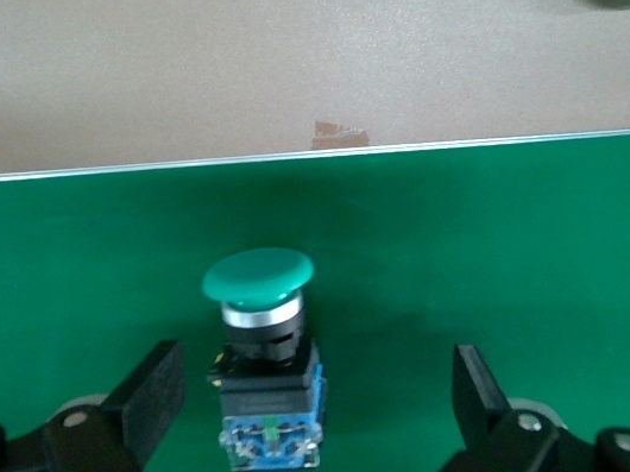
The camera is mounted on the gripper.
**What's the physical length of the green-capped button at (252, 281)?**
Roughly 1.6 in

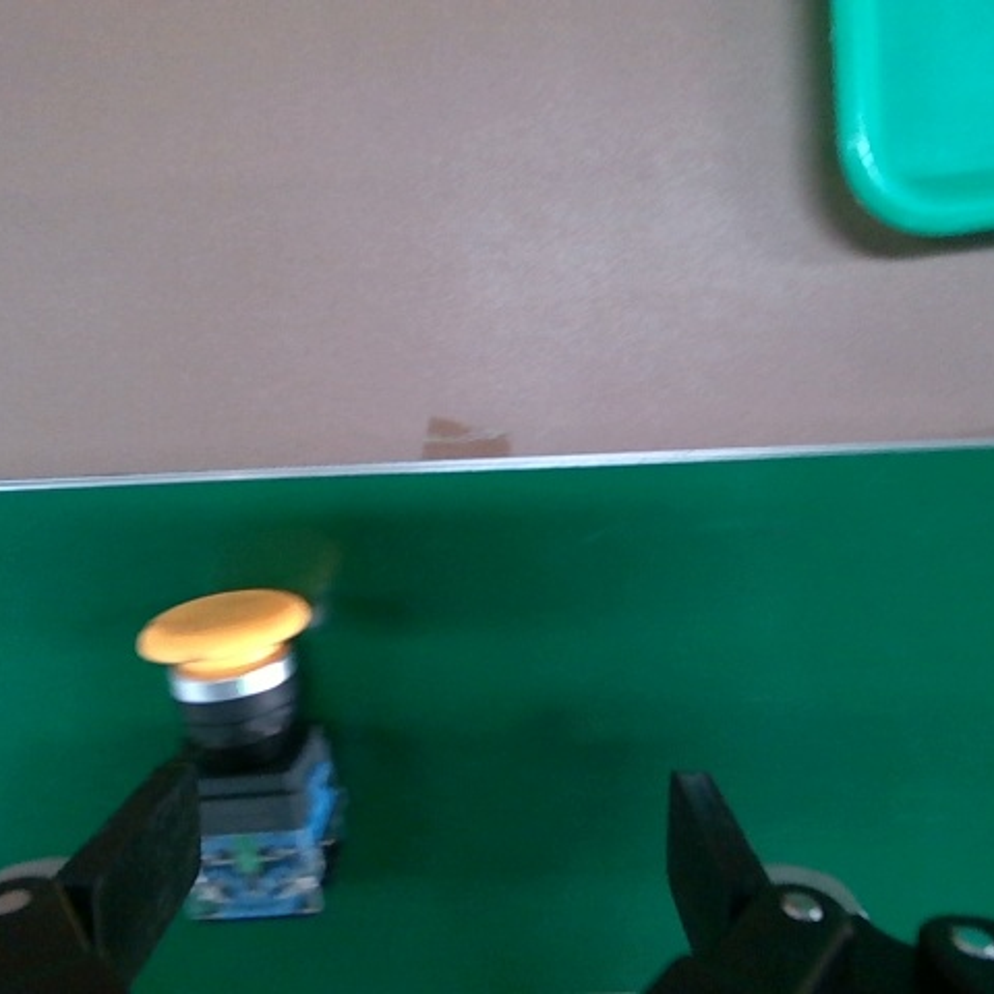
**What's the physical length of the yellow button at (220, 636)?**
Roughly 1.6 in

